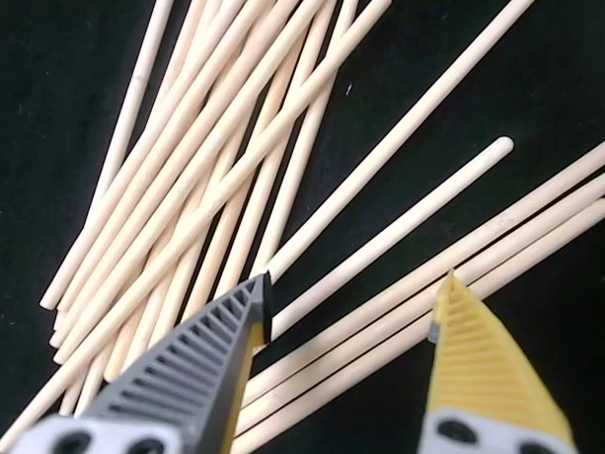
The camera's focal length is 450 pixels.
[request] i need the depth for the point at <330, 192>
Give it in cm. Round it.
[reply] approx. 15 cm
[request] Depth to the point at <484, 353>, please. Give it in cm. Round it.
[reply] approx. 10 cm
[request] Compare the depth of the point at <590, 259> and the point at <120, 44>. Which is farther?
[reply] the point at <120, 44>
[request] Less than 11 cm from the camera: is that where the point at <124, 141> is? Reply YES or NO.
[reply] NO
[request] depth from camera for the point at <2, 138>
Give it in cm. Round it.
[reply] approx. 17 cm
